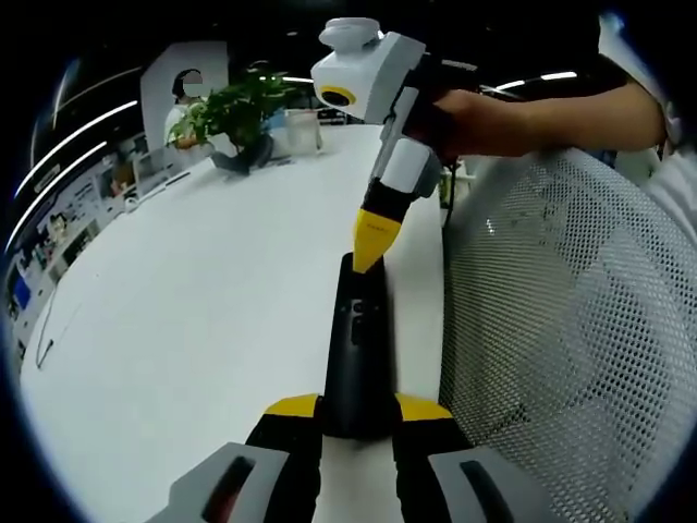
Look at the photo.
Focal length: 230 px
* **camera depth of the remote control at column 355, row 349 (m):** 0.135
* **shallower of the white table at column 197, row 327 and pixel column 499, row 149:** pixel column 499, row 149
* **pixel column 292, row 125 observed depth (m):** 0.493
* **depth to pixel column 375, row 182 (m):** 0.130
* **farther one between pixel column 326, row 232 and pixel column 332, row 472:** pixel column 326, row 232
* **pixel column 340, row 96 z distance from camera (m):** 0.128
* **camera depth of pixel column 271, row 386 (m):** 0.133
